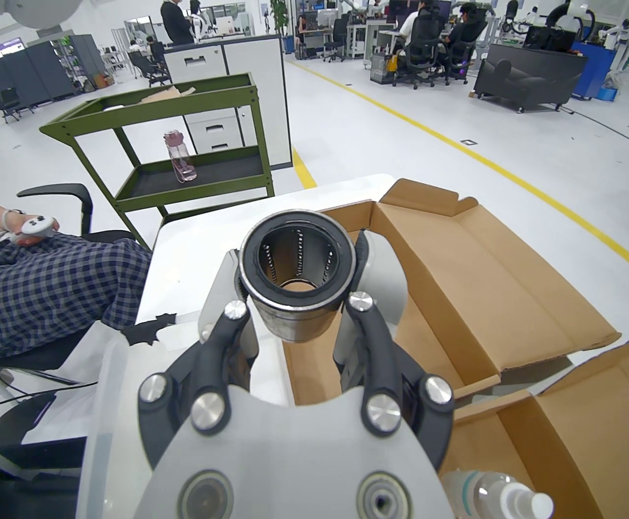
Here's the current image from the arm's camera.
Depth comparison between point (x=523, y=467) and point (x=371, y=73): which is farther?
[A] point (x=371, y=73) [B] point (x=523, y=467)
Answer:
[A] point (x=371, y=73)
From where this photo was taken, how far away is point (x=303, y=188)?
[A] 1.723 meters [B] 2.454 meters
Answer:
[A] 1.723 meters
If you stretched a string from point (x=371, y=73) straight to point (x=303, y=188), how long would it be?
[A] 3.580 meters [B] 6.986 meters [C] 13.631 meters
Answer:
[A] 3.580 meters
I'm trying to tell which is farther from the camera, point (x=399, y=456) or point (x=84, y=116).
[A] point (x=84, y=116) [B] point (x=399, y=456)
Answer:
[A] point (x=84, y=116)
